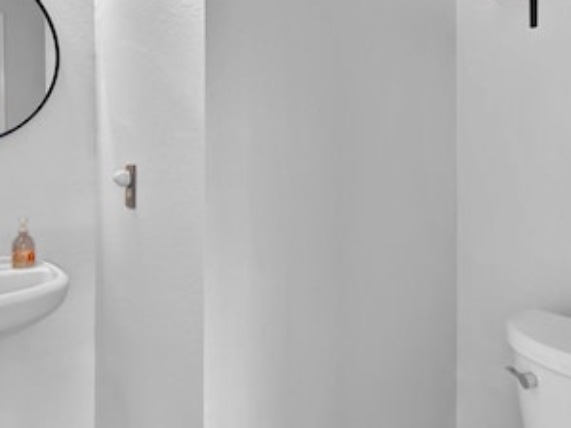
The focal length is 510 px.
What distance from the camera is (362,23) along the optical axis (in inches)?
48.0

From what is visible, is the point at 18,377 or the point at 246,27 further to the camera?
the point at 18,377

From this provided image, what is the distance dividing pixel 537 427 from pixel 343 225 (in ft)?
1.91

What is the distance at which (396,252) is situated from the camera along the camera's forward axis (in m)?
1.34

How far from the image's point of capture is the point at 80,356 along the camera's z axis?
5.88ft

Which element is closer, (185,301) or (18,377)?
(185,301)

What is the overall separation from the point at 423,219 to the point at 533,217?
0.91ft

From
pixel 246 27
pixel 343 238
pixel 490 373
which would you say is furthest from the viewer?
pixel 490 373

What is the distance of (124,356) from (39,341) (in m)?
0.38

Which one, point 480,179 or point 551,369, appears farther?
point 480,179

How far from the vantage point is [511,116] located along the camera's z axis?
1334 mm

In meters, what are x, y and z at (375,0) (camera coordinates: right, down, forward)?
(0.23, -0.54, 1.24)

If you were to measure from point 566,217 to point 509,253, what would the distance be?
18cm

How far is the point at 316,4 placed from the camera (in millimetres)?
1130

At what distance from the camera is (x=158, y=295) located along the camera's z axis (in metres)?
1.26

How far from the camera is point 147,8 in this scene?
4.16 feet

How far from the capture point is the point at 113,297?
5.28ft

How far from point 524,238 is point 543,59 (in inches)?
18.2

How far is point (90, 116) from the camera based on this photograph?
1.73 metres

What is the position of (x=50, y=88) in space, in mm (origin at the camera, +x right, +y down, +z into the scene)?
(-763, -415, 1632)

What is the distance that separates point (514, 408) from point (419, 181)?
2.13 ft

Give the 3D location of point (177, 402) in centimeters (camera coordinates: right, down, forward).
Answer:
(-24, 41, 119)

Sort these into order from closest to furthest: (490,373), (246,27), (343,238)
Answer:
(246,27), (343,238), (490,373)
